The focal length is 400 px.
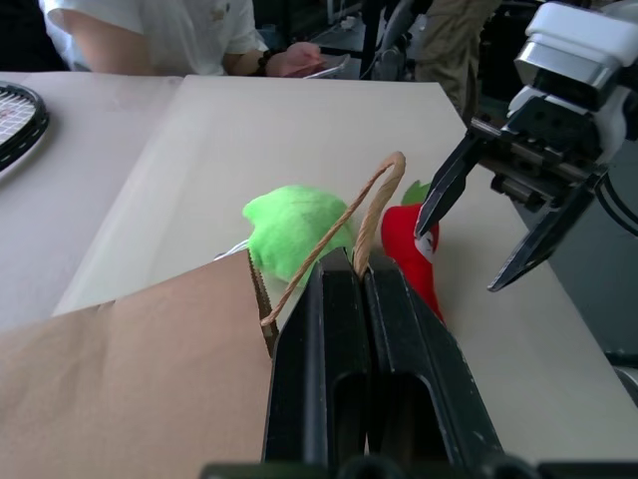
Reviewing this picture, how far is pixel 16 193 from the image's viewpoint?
35.5cm

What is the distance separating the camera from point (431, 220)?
0.251 m

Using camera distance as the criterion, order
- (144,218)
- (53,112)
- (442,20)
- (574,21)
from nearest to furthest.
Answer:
(574,21)
(144,218)
(53,112)
(442,20)

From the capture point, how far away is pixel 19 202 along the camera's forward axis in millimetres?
346

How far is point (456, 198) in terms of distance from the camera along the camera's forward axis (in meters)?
0.249

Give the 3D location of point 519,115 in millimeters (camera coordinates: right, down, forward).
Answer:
(109, -69, 213)

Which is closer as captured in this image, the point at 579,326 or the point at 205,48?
the point at 579,326

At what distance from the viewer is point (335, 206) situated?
0.287 m

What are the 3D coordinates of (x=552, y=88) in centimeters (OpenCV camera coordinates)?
(12.3, -8.1, 20.6)

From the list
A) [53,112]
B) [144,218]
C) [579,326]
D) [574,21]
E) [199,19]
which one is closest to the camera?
[574,21]

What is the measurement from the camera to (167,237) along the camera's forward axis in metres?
0.326

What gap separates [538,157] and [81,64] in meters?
0.689

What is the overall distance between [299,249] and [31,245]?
0.735 ft

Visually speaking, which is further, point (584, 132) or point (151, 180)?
point (151, 180)

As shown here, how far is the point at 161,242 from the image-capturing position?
32.1 centimetres

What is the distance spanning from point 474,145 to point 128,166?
334mm

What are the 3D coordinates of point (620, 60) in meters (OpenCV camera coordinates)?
(0.139, -0.084, 0.180)

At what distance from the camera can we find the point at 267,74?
839 mm

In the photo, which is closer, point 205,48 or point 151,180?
point 151,180

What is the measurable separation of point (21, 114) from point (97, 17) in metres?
0.220

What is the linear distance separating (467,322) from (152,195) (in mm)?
292

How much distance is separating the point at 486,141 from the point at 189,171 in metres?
0.286

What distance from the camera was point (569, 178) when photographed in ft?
0.674
